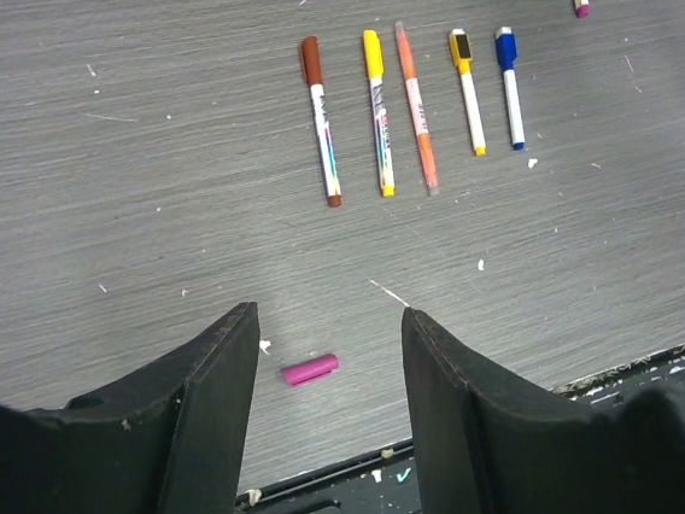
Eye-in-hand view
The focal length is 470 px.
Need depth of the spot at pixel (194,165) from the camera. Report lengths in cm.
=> 36.0 centimetres
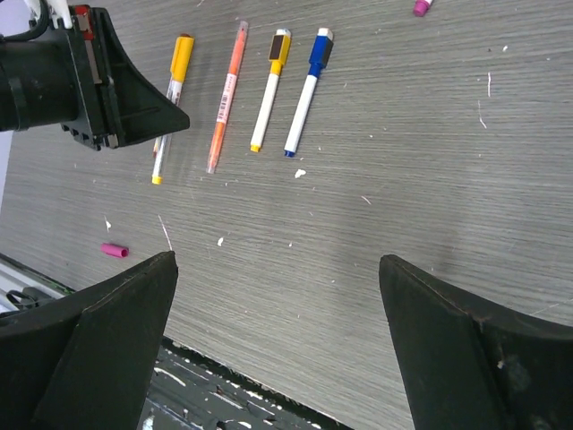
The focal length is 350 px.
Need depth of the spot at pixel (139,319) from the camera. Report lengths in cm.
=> 11.2 centimetres
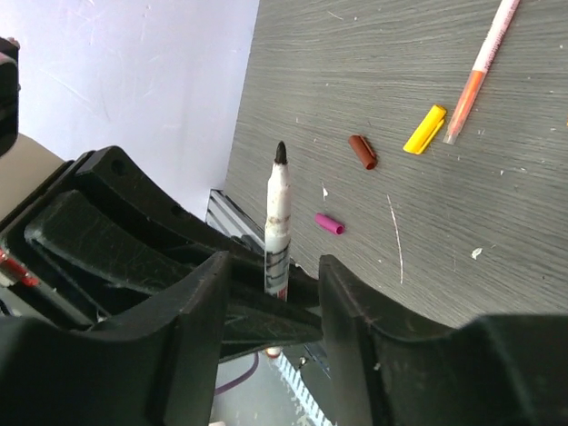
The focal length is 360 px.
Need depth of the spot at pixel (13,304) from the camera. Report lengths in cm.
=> 13.2 centimetres
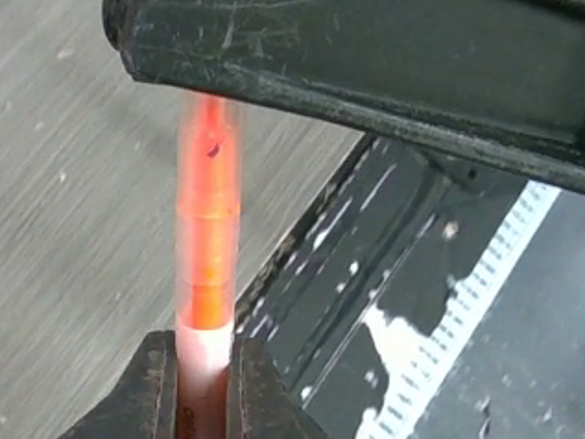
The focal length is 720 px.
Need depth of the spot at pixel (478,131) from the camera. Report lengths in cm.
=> 11.5 centimetres
